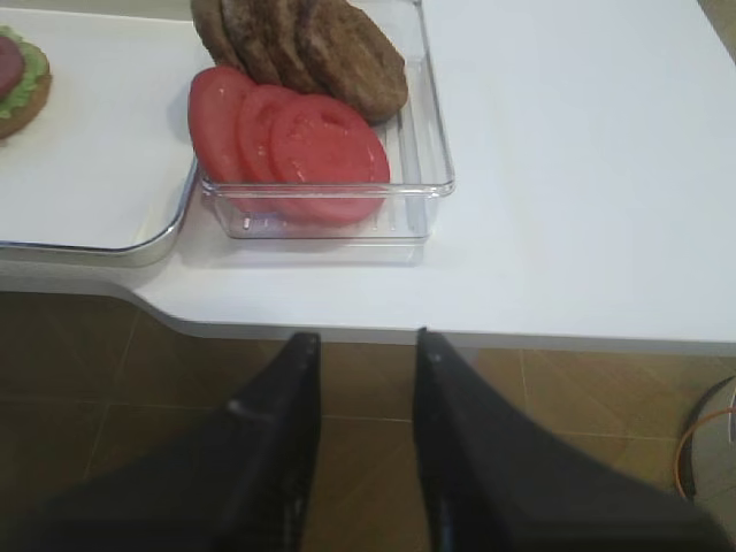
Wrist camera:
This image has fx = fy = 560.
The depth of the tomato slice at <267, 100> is 12.6 inches.
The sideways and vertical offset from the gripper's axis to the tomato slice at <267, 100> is 2.3 inches left and 1.3 inches up.
